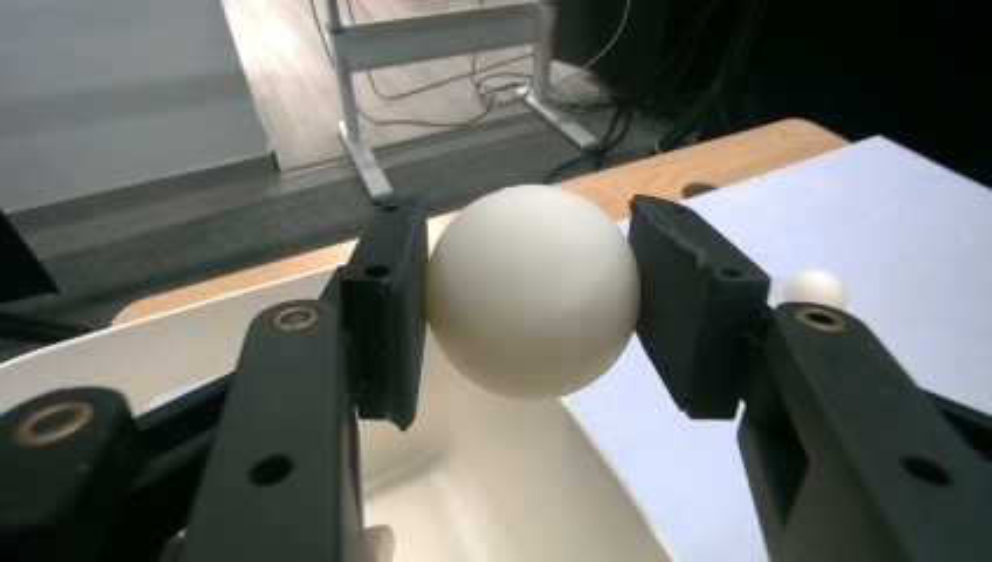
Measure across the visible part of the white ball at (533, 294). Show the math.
True size ≈ 4.7 cm
Edges: (533, 186), (533, 396)
Size in pixels = 396 − 186 = 210 px
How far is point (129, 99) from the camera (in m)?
1.43
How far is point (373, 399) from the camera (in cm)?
8.9
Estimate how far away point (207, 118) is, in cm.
154.6
